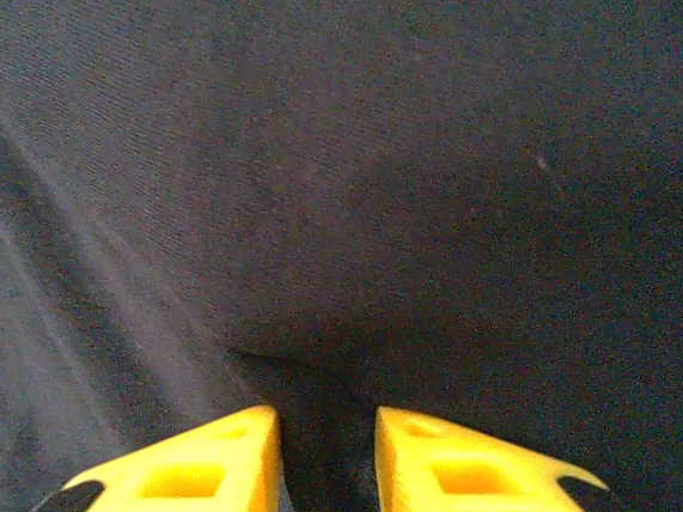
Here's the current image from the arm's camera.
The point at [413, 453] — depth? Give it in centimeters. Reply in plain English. I'd say 7.1 centimetres.
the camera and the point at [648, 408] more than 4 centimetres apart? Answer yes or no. Yes
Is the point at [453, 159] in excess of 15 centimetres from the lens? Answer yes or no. No
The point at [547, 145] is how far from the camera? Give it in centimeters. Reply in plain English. The camera is 6.6 centimetres from the point at [547, 145].
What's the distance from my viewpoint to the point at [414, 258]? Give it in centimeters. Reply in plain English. Close to 7.5 centimetres.
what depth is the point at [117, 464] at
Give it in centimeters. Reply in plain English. The depth is 6.7 centimetres.
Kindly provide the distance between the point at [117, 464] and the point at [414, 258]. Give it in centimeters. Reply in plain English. Around 5.4 centimetres, point to point.
